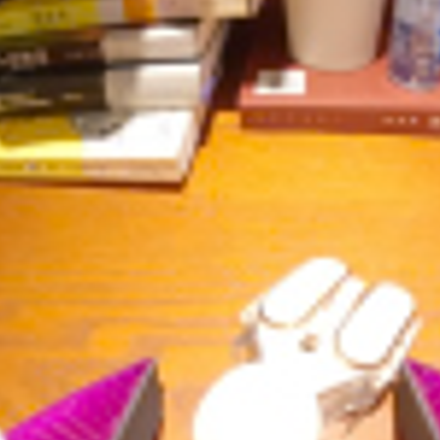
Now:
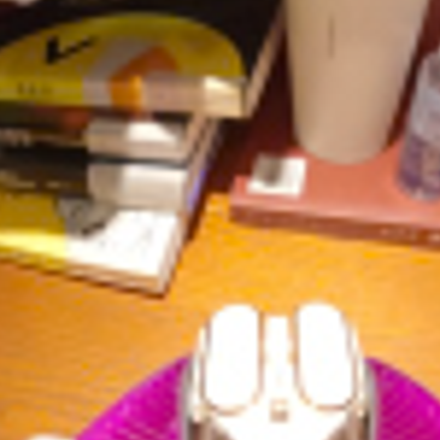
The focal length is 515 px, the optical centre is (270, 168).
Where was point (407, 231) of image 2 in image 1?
[408, 117]
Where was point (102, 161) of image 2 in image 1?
[118, 66]
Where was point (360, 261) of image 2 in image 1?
[367, 149]
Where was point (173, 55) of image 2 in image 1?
out of view
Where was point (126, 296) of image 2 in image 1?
[143, 193]
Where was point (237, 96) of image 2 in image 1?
out of view
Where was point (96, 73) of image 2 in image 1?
out of view
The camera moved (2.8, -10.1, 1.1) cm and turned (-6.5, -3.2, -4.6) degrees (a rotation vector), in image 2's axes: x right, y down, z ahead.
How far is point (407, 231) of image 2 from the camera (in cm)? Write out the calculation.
In image 1: (408, 117)
Lens distortion: small
Corrected for the turn = (408, 117) rotated by (6.5, 3.2, 4.6) degrees = (448, 69)
Disparity in y = 69 - 231 = -162 px
Pixels from centre = 69 - 168 = -99 px
Depth = (focal length × move down - pixels from centre × move ahead) / disparity = (515 × (-10.1) - (-99) × 1.1) / (-162) = (-5201.5 - (-108.9)) / (-162) = -5092.6 / (-162) = 31.4 cm
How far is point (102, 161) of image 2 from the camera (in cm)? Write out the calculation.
In image 1: (118, 66)
Lens distortion: too large to triangulate
Depth by eye ≈ 29.5 cm
